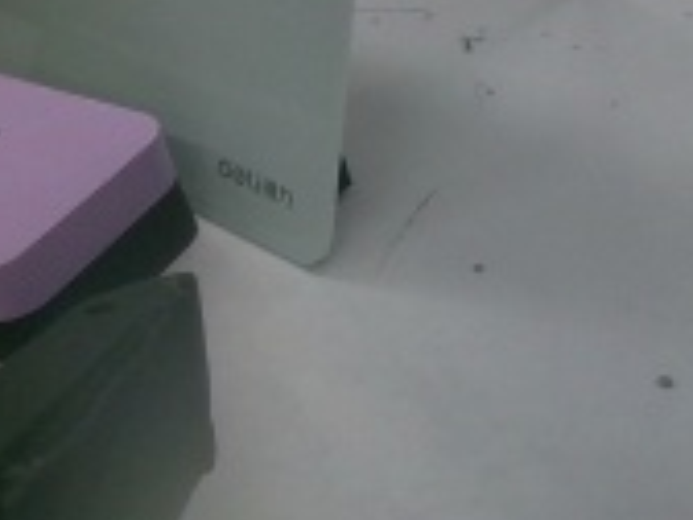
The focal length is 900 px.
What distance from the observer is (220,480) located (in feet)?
0.516

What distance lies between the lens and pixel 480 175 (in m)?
0.206

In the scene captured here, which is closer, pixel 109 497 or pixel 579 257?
pixel 109 497

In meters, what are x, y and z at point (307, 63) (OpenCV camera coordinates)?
(-0.007, -0.037, 0.174)

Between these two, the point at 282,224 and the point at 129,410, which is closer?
the point at 129,410

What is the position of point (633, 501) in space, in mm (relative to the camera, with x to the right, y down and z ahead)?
(46, 39, 140)

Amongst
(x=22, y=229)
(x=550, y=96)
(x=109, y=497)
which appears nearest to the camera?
(x=109, y=497)

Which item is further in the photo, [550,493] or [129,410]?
[550,493]

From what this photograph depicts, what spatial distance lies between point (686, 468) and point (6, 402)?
0.362 feet

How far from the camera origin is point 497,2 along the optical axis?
0.876 ft

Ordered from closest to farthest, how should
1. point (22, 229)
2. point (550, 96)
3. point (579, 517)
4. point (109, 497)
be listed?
point (109, 497), point (579, 517), point (22, 229), point (550, 96)

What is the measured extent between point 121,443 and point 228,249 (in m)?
0.129

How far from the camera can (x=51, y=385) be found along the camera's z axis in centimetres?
7.1

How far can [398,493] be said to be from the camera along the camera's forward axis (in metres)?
0.149

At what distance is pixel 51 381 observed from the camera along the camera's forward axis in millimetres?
72

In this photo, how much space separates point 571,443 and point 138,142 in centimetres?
10.1

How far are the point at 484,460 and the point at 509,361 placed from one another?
2.2 cm

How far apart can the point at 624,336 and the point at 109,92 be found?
0.130m

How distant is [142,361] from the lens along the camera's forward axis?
7.8cm

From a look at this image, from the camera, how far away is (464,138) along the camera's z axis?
0.715 feet

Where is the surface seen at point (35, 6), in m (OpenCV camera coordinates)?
(-0.072, -0.060, 0.229)

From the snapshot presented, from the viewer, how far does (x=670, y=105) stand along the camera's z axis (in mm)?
216

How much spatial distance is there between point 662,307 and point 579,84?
8.2cm
